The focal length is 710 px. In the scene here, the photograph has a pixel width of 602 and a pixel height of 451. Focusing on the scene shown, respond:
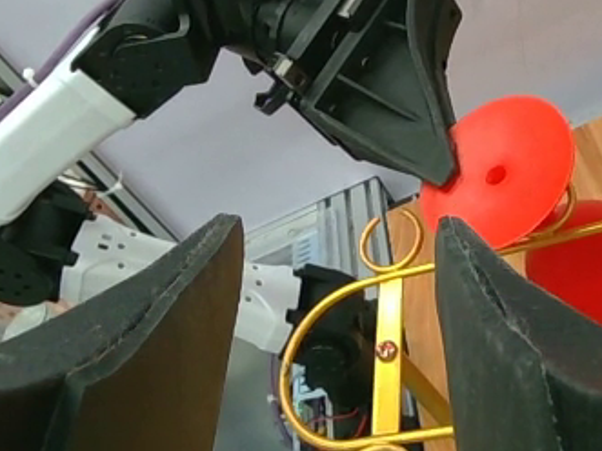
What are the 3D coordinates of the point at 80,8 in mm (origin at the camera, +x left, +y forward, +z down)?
(240, 775, -238)

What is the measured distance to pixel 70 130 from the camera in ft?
1.585

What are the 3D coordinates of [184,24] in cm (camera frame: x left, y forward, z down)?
(6.7, 40.8, -11.7)

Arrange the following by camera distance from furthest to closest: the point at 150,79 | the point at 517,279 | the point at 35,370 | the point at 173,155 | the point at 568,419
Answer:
1. the point at 173,155
2. the point at 150,79
3. the point at 517,279
4. the point at 35,370
5. the point at 568,419

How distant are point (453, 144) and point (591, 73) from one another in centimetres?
61.1

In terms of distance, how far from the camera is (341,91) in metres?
0.345

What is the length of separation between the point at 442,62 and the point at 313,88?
70 millimetres

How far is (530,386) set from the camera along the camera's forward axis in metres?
0.067

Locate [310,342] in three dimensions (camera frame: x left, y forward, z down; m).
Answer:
(-0.009, 0.621, 0.098)

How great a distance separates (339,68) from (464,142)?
0.240 ft

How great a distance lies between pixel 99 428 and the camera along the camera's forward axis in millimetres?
76

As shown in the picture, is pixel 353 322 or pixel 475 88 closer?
pixel 353 322

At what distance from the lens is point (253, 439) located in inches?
30.09

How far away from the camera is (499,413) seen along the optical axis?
0.266ft

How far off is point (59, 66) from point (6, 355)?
16.54 inches

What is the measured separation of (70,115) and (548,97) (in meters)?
0.605

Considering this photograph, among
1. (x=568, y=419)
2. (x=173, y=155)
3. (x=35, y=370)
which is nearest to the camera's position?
(x=568, y=419)

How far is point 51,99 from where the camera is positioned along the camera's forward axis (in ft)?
1.531

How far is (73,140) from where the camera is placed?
0.492 m

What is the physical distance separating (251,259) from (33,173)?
469 millimetres

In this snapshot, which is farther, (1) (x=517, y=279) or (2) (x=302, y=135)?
(2) (x=302, y=135)

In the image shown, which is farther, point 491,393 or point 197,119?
point 197,119

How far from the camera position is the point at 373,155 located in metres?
0.338
